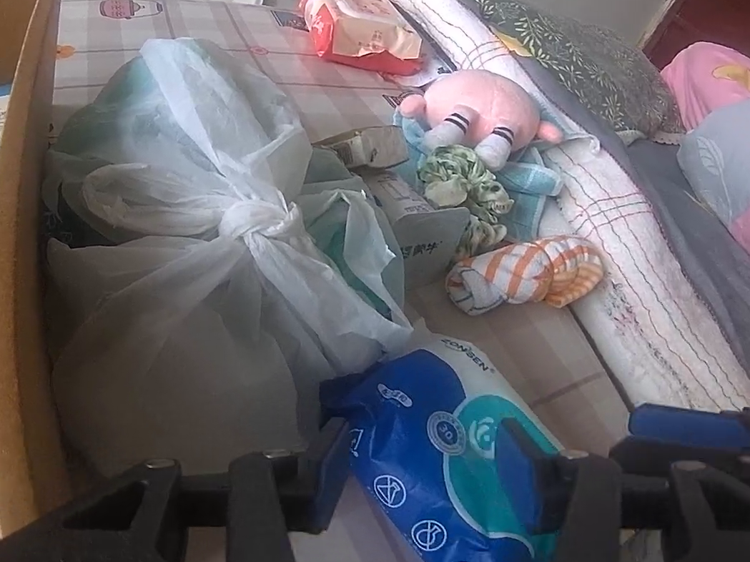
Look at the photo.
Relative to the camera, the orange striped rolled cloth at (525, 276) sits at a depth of 35 cm.
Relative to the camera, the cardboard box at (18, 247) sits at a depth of 13 cm.
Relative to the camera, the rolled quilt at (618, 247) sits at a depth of 41 cm.
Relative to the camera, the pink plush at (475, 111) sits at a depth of 41 cm.
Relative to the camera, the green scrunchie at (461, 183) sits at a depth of 36 cm.
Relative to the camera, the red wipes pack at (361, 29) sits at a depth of 51 cm.
